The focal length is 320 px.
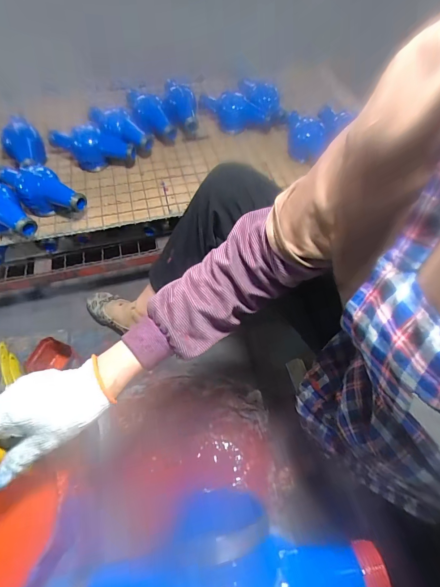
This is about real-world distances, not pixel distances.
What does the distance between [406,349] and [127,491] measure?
57.9 centimetres

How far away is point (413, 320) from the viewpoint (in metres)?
0.233

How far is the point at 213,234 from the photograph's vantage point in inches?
20.14

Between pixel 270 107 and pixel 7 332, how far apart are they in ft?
2.888

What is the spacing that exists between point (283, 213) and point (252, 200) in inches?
8.07

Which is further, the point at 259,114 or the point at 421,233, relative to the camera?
the point at 259,114

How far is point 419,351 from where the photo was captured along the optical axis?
0.227m

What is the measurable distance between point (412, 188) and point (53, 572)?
558 millimetres

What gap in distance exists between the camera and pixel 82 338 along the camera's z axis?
0.784 m

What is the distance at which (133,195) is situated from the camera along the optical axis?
774mm

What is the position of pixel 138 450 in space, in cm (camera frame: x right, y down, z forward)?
(-16.0, 30.9, 64.4)

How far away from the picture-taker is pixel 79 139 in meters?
0.754

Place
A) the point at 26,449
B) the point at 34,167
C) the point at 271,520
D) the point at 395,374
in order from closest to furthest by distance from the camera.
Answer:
the point at 395,374 < the point at 26,449 < the point at 271,520 < the point at 34,167

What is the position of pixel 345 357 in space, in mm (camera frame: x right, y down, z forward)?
(168, 86, 439)

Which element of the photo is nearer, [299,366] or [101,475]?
[101,475]

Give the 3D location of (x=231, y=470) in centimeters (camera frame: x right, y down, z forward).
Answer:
(2.2, 35.2, 65.5)

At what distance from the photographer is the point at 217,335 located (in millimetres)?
380

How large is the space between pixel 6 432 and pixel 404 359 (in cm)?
35.4

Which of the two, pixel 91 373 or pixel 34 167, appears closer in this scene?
pixel 91 373

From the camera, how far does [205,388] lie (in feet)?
2.324

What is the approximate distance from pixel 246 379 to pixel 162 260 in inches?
12.89

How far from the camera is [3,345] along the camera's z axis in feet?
2.503

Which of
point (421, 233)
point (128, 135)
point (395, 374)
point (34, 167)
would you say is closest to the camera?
point (421, 233)
